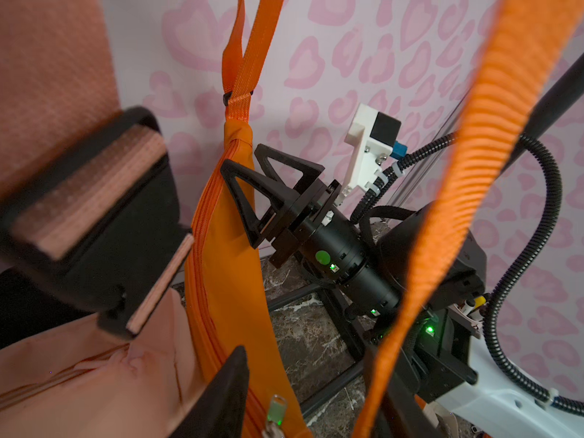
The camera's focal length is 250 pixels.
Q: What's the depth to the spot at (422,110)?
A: Maybe 52.5 cm.
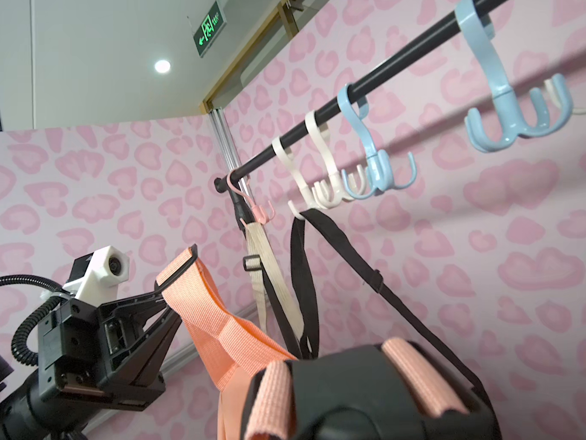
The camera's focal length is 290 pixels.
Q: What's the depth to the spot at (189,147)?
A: Maybe 87.5 cm.
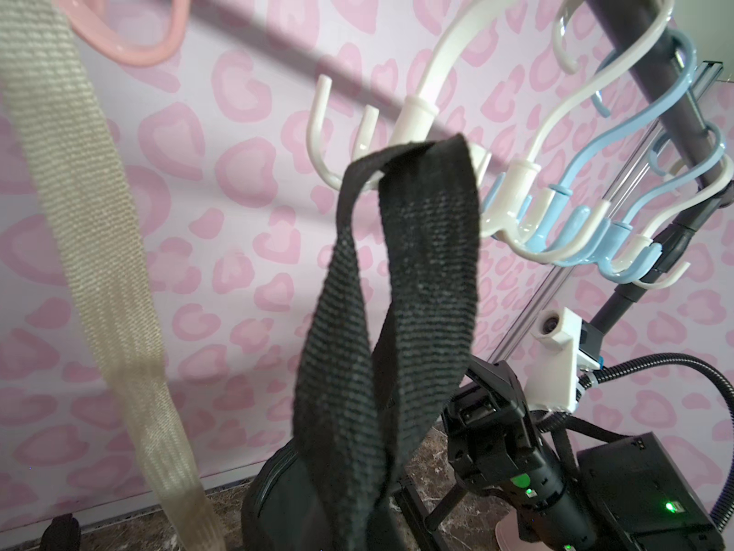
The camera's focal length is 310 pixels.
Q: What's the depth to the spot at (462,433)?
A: Maybe 27.4 cm.
